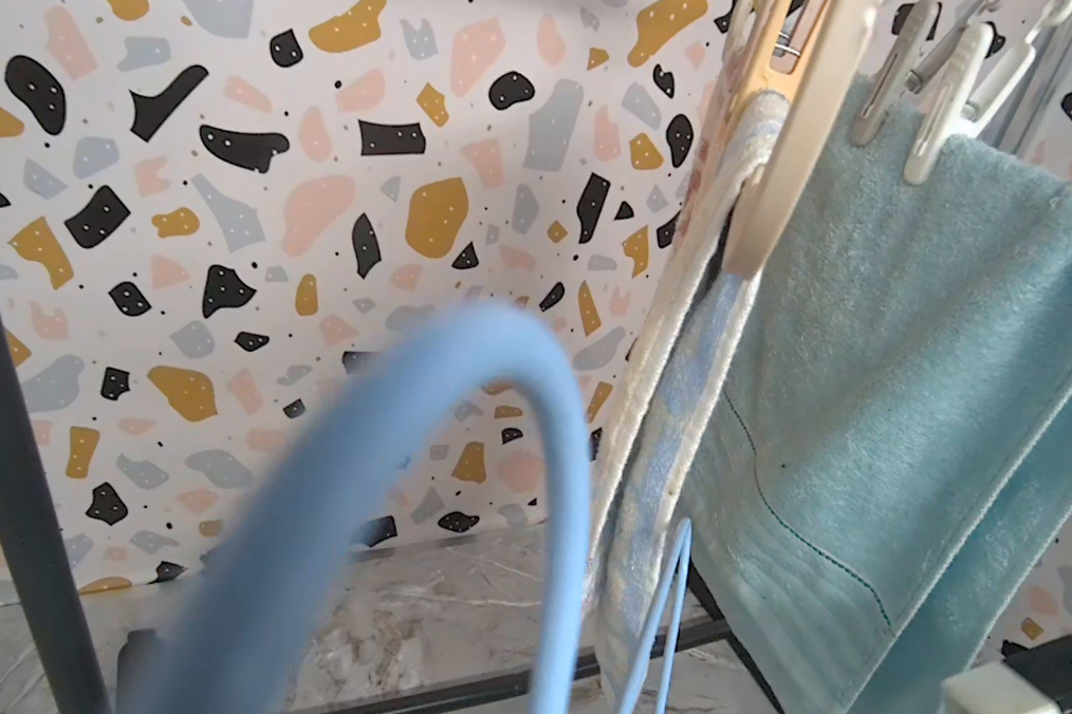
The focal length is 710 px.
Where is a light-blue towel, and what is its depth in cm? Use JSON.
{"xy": [977, 311], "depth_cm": 30.1}
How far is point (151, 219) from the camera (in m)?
0.503
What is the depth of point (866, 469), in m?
0.354
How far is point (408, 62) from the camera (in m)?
0.511
